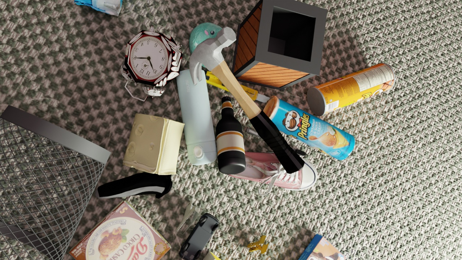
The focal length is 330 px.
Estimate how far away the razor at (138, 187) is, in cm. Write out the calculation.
Edges: (97, 187), (171, 186)
Actual size across the view ≈ 15.7 cm
Size in the image = √((171 - 97)² + (187 - 186)²) = 74 px
Depth = focal length · actual size / size in the image = 330 · 15.7 / 74 = 70.0 cm
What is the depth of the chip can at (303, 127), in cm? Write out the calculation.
Edges: (264, 106), (352, 150)
Actual size across the view ≈ 23.7 cm
Size in the image = √((352 - 264)² + (150 - 106)²) = 98 px
Depth = focal length · actual size / size in the image = 330 · 23.7 / 98 = 79.8 cm
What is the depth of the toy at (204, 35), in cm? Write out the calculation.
Edges: (189, 49), (221, 27)
Actual size across the view ≈ 9.0 cm
Size in the image = √((221 - 189)² + (49 - 27)²) = 39 px
Depth = focal length · actual size / size in the image = 330 · 9.0 / 39 = 76.2 cm
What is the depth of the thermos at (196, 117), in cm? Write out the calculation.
Edges: (188, 69), (202, 164)
Actual size across the view ≈ 21.3 cm
Size in the image = √((202 - 188)² + (164 - 69)²) = 96 px
Depth = focal length · actual size / size in the image = 330 · 21.3 / 96 = 73.2 cm
